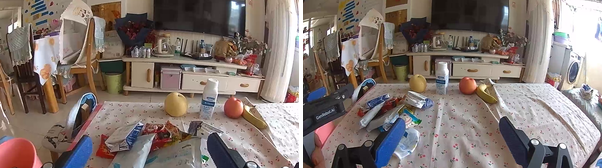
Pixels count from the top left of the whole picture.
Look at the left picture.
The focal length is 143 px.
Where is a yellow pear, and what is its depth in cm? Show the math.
Pixel: (175, 104)
Edges: (176, 92), (176, 117)
Span in the image = 117 - 92 = 25 px
Actual span ≈ 8.3 cm
Distance from the camera = focal length · actual span / span in the image = 143 · 8.3 / 25 = 47.5 cm
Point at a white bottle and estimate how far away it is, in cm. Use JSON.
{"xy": [208, 99], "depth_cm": 43.5}
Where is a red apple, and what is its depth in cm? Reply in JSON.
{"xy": [234, 107], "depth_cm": 44.5}
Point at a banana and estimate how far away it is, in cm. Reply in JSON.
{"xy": [254, 117], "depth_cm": 40.5}
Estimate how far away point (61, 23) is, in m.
0.97
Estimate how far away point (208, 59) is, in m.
1.51
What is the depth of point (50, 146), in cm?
54.0
